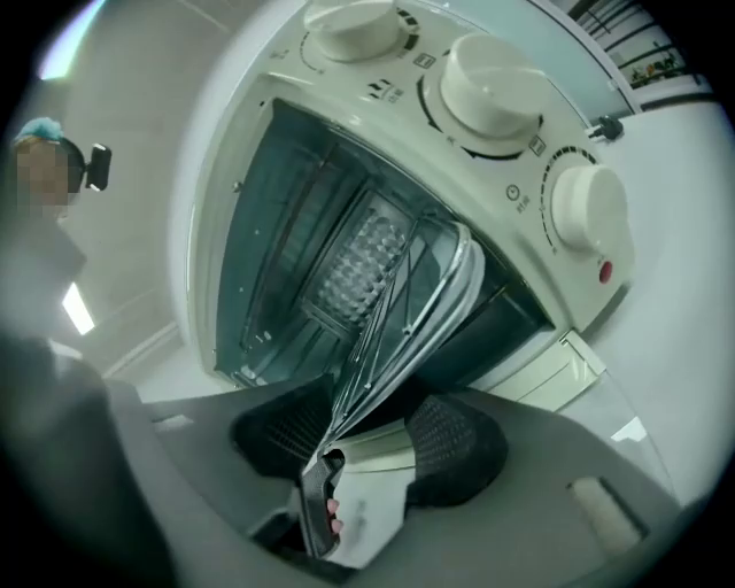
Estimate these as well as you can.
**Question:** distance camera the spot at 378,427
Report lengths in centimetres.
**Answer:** 16.4 cm

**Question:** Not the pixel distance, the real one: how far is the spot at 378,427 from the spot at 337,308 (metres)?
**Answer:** 0.268 m

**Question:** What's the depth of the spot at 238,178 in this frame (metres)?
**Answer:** 0.077 m

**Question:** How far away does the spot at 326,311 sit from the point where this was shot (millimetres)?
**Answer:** 400 mm

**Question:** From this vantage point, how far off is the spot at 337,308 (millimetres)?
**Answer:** 392 mm

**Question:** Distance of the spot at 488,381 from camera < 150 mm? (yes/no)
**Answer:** yes

